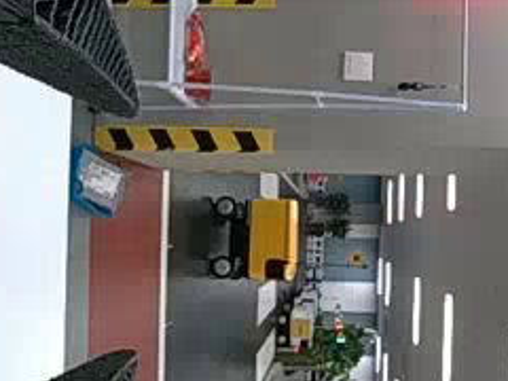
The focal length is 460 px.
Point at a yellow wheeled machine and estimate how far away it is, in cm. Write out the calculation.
Location: (261, 259)
Edges: (254, 278), (257, 199)
Apparent size = √((257 - 254)² + (278 - 199)²) = 79 px
Actual size ≈ 69.7 cm
Depth = focal length × actual size / apparent size = 460 × 69.7 / 79 = 405.8 cm
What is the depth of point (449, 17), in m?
1.995
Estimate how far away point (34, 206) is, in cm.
42.3
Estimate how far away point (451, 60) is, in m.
1.986
